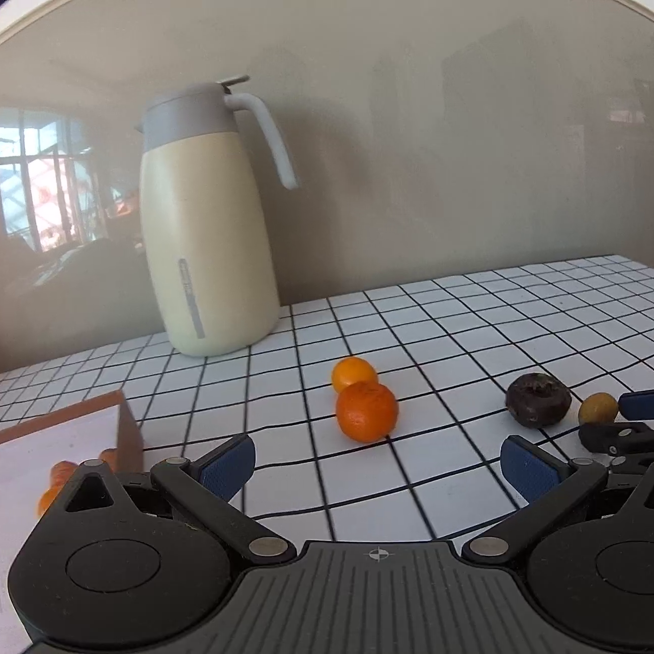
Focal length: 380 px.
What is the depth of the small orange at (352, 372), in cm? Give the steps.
Real span ≈ 3.1 cm
Opposite edges: (331, 378), (372, 367)
Span in pixels = √((372 − 331)² + (378 − 367)²) = 42 px
Distance = focal length × real span / span in pixels = 380 × 3.1 / 42 = 28.0 cm
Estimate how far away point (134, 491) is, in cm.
7.8
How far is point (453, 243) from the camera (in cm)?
52.6
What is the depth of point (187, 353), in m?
0.358
